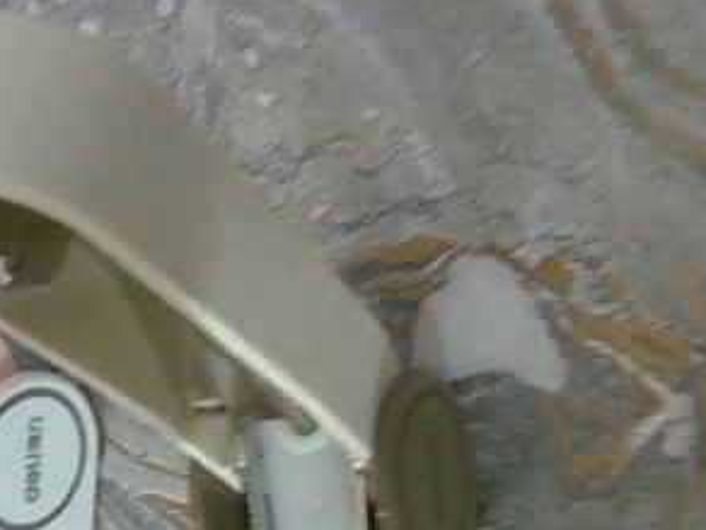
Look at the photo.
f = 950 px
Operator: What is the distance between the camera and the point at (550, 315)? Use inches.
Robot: The distance between the lens and the point at (550, 315) is 4.7 inches.
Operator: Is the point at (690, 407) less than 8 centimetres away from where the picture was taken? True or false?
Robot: False.
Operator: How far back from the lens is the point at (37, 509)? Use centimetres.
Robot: The distance between the lens and the point at (37, 509) is 14.1 centimetres.
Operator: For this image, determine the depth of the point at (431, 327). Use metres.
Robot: The point at (431, 327) has a depth from the camera of 0.128 metres.
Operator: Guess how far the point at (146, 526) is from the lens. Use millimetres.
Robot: Measured from the camera, the point at (146, 526) is 148 millimetres away.
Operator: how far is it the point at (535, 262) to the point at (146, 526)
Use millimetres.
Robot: The vector from the point at (535, 262) to the point at (146, 526) has a length of 74 millimetres.
